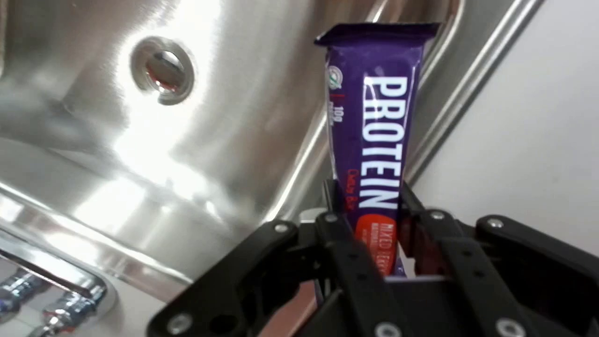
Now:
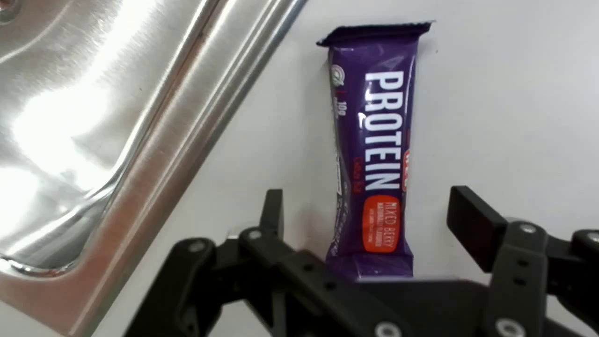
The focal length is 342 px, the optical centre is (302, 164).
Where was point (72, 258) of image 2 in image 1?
hidden
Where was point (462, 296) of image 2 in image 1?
on the gripper
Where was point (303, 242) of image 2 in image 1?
hidden
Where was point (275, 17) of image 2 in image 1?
[475, 73]
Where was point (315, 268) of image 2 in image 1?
on the gripper
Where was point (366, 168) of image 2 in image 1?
moved
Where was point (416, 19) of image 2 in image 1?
out of view
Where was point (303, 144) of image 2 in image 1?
[498, 174]
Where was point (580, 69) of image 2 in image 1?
out of view
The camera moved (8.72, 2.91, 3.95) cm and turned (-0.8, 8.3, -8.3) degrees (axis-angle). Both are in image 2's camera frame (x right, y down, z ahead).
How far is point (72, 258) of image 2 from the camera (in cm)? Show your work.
Same point in image 1: hidden, so can't triangulate
Estimated depth ≈ 24.1 cm
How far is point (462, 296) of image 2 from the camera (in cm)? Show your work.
Same point in image 1: it moves with the camera, so can't triangulate
Estimated depth ≈ 8.7 cm
